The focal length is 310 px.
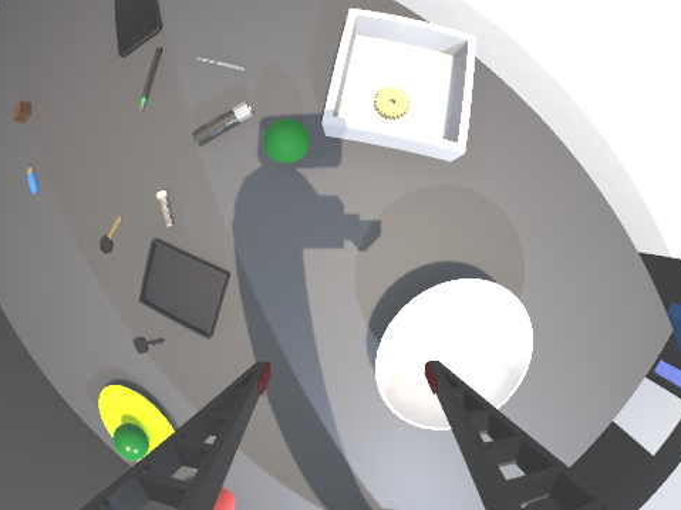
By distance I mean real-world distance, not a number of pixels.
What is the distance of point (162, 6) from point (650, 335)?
2.860 ft

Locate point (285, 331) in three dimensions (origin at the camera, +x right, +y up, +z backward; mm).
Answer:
(-58, -80, -309)

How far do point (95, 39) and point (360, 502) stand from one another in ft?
2.60

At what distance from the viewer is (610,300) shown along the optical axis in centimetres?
29.1

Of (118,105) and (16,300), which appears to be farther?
(16,300)

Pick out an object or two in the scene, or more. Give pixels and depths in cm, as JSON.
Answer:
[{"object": "battery", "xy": [222, 122], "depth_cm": 27.1}, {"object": "ball", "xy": [286, 141], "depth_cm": 24.7}, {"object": "tray", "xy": [184, 287], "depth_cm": 30.6}, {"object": "key", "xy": [144, 344], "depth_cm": 31.7}, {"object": "gear", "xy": [391, 108], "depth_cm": 26.9}, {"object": "bowl", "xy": [455, 337], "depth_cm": 29.9}]

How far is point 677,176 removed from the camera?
0.25m

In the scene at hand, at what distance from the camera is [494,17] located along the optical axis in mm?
332

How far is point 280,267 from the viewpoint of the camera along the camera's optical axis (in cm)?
30.2

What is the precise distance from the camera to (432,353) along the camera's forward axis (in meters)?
0.30

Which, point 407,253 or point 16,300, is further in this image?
point 16,300

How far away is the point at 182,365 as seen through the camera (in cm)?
32.0

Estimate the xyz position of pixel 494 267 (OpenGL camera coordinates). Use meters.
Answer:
(0.161, -0.013, -0.294)

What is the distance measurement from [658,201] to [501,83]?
0.40 m

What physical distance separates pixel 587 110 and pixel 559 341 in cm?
36.9

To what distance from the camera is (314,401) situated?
0.32 meters

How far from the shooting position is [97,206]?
303mm
